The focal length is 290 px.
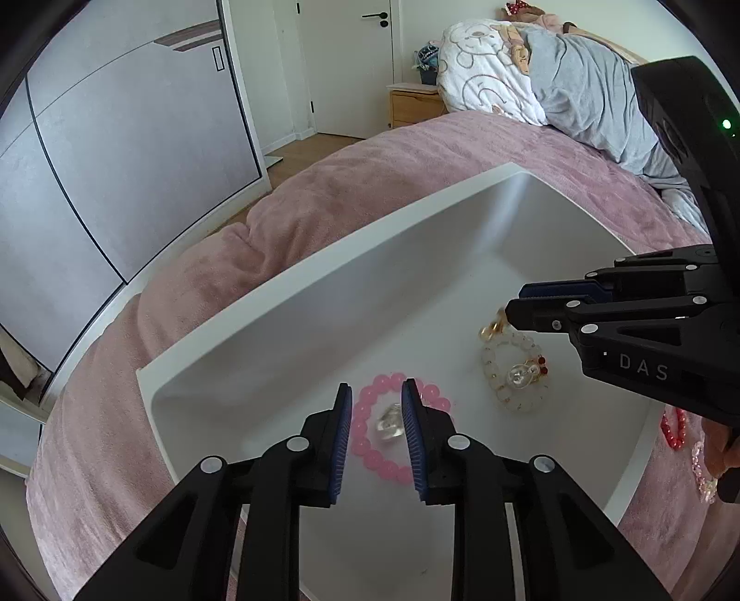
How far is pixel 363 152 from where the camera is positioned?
363 mm

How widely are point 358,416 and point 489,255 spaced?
192 mm

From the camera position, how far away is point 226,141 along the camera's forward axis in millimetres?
1091

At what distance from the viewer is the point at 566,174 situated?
0.436 meters

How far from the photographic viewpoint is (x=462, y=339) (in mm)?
223

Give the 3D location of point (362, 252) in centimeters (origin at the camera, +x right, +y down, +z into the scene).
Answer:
(-0.5, -3.1, 13.4)

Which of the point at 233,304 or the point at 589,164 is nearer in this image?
the point at 233,304

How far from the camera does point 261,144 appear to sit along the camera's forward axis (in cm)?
180.6

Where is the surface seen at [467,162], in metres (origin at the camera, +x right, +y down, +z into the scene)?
(0.151, -0.249, 0.389)

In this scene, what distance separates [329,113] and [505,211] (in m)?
2.324

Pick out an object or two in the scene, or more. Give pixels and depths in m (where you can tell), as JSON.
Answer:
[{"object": "pastel bead bracelet", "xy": [703, 471]}, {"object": "grey blanket", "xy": [577, 83]}, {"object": "white tray", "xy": [296, 296], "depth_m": 0.121}, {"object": "red bead bracelet", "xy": [673, 427]}, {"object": "pale bead bracelet", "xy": [516, 375]}, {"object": "pink bead bracelet", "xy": [366, 445]}]

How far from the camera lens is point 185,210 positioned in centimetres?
111.1

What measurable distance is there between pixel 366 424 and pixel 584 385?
0.640 feet

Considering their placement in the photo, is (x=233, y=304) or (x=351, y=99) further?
(x=351, y=99)

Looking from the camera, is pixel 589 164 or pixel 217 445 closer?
pixel 217 445

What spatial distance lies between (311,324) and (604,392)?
0.259 m

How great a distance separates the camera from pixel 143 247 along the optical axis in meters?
1.031

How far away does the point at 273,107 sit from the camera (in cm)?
167.1
